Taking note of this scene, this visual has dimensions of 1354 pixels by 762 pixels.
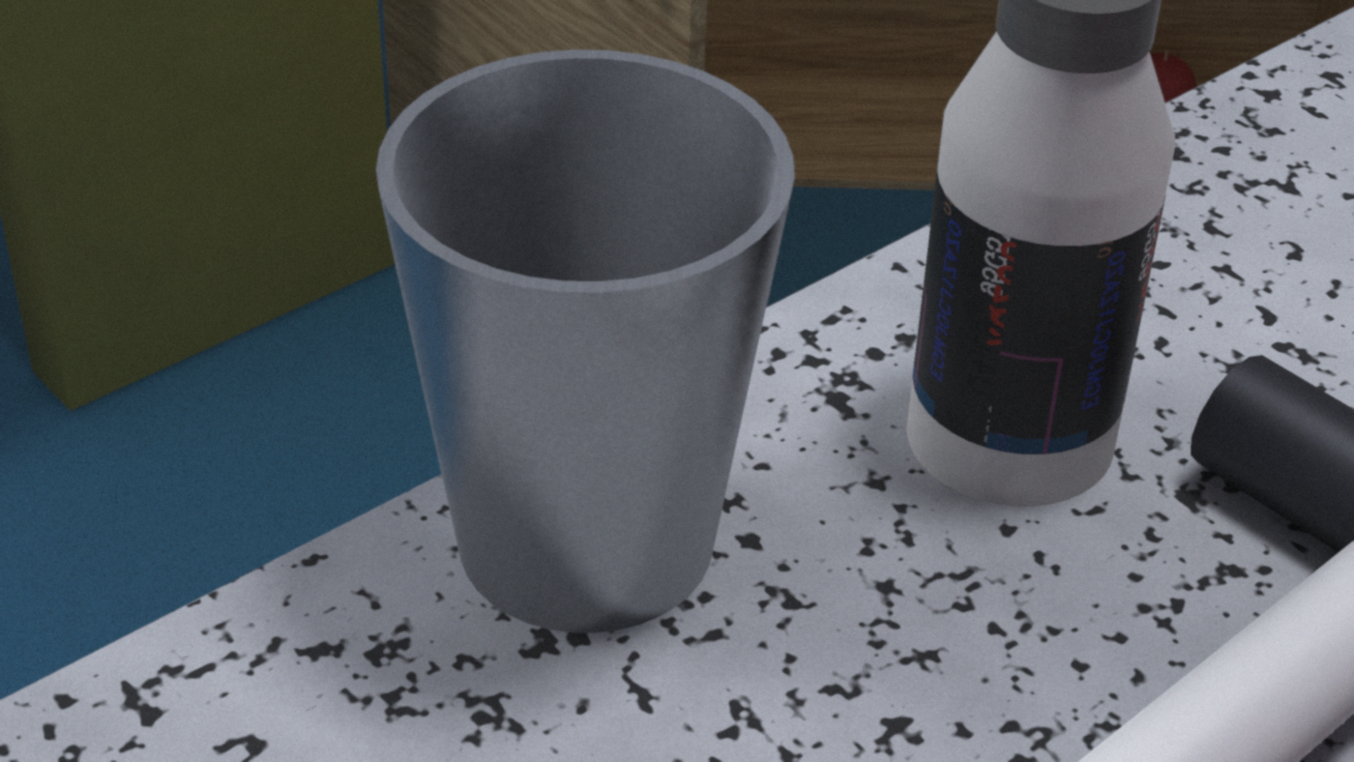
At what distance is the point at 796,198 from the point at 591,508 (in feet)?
5.462

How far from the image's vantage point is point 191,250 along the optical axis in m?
1.835

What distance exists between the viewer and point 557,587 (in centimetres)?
45.5

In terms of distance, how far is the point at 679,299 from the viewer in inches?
15.82

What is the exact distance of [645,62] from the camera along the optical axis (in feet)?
1.474

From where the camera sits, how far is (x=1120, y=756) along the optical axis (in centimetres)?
41.2

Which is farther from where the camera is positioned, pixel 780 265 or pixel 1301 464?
pixel 780 265

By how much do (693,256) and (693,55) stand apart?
3.816ft

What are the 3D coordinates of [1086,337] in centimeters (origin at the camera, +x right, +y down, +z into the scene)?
(8.2, -0.9, 46.8)

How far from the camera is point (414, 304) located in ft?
1.383

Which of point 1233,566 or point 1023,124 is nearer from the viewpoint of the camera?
point 1023,124

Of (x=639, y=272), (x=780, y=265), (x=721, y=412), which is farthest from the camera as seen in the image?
(x=780, y=265)

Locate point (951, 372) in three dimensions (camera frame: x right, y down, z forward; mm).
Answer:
(57, -2, 483)

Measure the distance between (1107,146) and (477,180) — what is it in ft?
0.397

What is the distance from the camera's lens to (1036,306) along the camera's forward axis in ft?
1.513

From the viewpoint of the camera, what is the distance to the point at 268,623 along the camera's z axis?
46.5cm

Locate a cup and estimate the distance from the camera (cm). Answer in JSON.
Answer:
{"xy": [585, 373], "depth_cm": 41.0}

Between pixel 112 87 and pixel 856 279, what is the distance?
124.9cm
